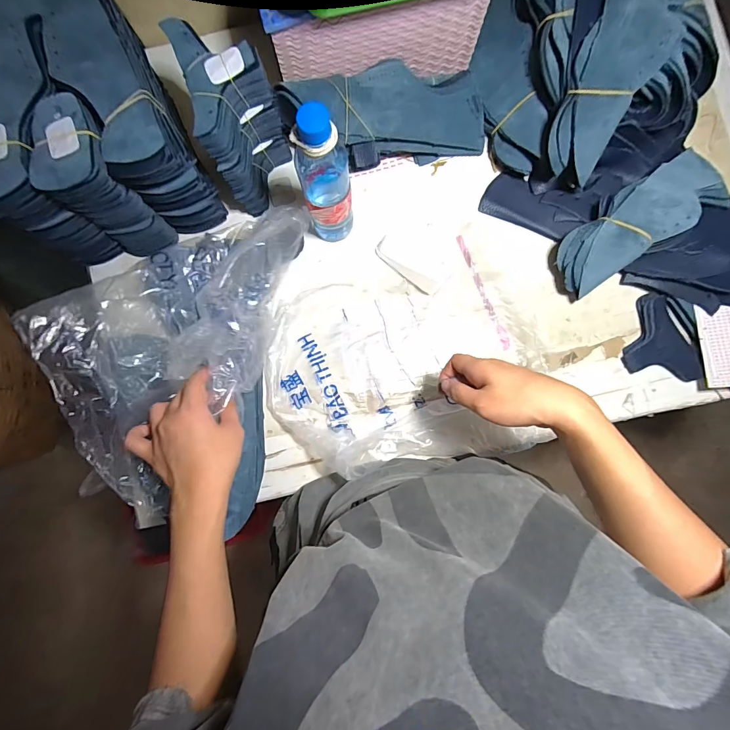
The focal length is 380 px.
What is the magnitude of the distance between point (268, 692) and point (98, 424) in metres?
0.31

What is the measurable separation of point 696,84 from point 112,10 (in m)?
0.75

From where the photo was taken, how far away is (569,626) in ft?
0.71

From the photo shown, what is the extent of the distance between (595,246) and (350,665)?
0.53m

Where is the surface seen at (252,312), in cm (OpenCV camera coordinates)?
(-13.8, -6.5, 46.4)

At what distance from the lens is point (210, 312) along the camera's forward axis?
0.45 m

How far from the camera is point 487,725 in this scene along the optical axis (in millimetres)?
175

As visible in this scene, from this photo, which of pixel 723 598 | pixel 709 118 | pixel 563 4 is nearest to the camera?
pixel 723 598

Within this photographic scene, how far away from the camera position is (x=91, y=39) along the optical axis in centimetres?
41.4

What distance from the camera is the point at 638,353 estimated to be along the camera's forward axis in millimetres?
537

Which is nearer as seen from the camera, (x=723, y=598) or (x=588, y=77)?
(x=723, y=598)

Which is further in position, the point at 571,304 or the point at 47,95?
the point at 571,304

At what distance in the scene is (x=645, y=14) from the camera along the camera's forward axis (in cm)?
44.7

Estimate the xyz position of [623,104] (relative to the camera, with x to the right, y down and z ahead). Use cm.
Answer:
(31.1, -31.3, 47.0)

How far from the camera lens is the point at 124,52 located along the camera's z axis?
0.42 metres

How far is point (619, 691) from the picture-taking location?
177 millimetres

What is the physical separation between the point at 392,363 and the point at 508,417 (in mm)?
216

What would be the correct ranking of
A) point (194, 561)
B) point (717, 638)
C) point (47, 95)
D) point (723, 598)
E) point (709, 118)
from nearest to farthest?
point (717, 638)
point (723, 598)
point (194, 561)
point (47, 95)
point (709, 118)

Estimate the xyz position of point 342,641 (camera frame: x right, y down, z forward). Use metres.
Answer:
(-0.015, 0.184, 0.247)

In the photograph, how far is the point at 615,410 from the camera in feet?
1.82

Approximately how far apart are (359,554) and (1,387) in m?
1.14

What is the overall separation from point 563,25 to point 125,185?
565 mm

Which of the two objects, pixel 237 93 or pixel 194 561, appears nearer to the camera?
pixel 194 561
